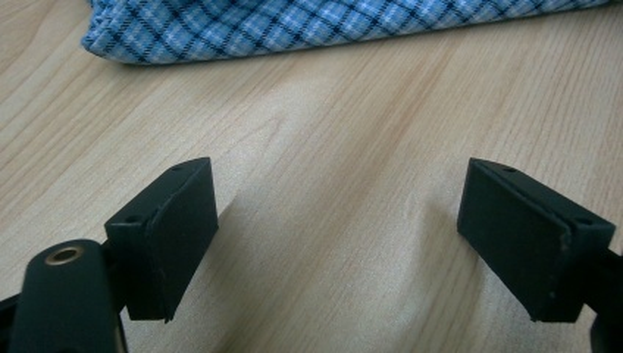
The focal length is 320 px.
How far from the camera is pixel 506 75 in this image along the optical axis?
152mm

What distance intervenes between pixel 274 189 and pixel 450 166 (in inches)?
2.86

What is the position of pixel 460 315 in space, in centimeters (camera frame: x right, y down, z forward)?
(5.0, 4.7, 10.7)

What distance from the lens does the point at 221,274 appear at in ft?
0.373

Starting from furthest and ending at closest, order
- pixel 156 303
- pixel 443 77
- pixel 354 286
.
pixel 443 77 > pixel 354 286 > pixel 156 303

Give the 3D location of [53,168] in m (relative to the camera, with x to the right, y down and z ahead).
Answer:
(-0.109, -0.004, 0.134)

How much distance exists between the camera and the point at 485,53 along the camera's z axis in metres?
0.158

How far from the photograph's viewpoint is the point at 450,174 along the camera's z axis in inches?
5.09

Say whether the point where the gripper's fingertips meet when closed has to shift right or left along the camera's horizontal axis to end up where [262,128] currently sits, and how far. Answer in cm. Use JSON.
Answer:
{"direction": "left", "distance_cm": 3.2}

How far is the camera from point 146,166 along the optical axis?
0.132 meters

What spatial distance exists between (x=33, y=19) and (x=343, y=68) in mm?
170

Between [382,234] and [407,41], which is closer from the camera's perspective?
[382,234]

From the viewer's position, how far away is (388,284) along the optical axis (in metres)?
0.112

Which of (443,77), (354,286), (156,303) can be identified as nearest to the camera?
(156,303)

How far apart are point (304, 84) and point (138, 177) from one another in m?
0.083

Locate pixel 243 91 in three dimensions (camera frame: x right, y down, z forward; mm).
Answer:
(-32, -40, 149)

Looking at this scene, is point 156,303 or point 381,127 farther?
point 381,127

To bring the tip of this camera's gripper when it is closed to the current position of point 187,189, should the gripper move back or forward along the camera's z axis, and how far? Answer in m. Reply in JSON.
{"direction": "back", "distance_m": 0.032}

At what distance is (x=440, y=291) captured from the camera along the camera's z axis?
11.0 cm

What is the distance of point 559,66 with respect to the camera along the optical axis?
153 millimetres

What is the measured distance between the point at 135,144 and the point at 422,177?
123mm

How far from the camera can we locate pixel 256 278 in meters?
0.113

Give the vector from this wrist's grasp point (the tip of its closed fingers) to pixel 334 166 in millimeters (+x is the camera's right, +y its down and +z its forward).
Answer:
(-1, -6, 20)

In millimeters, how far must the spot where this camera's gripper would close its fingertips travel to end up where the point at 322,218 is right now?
19

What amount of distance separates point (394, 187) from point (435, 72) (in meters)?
0.065

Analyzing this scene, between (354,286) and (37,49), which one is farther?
(37,49)

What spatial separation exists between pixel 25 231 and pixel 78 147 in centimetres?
3.9
